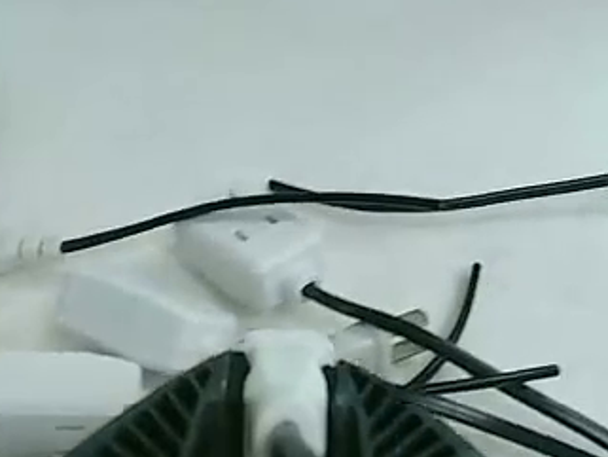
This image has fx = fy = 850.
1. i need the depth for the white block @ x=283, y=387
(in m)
roughly 0.121 meters
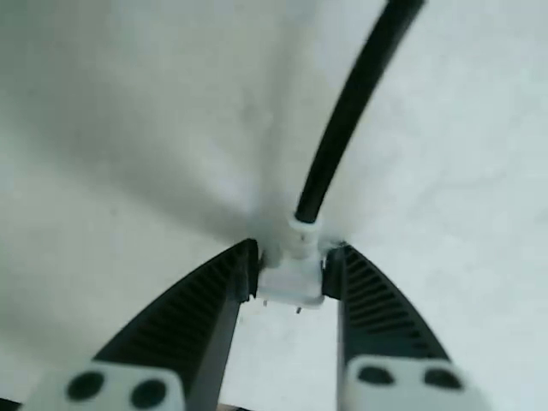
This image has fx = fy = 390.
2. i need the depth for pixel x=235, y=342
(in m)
roughly 0.162 meters
